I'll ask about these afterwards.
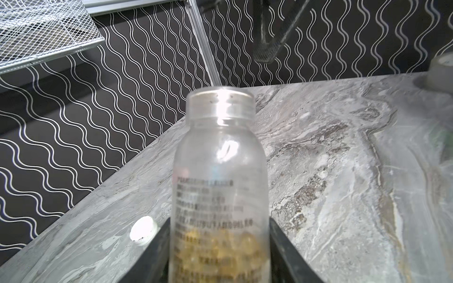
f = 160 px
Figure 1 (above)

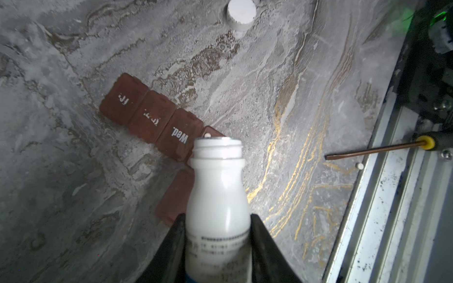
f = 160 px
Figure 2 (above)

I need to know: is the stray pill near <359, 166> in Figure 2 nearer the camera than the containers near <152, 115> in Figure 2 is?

no

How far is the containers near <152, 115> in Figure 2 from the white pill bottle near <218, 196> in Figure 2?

Looks like 9.7 cm.

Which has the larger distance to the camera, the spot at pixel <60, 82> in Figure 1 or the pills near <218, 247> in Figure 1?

I think the spot at pixel <60, 82> in Figure 1.

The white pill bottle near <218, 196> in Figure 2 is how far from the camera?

That's 7.7 cm.

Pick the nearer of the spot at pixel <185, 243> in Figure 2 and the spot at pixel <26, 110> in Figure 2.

The spot at pixel <185, 243> in Figure 2 sits closer.

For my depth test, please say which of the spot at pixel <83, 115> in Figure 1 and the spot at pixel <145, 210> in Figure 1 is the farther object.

Looks like the spot at pixel <83, 115> in Figure 1.

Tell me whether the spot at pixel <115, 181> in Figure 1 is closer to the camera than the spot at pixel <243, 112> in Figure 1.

no

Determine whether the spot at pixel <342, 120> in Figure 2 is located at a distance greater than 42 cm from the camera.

no

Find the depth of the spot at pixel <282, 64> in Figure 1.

Approximately 62.1 cm.

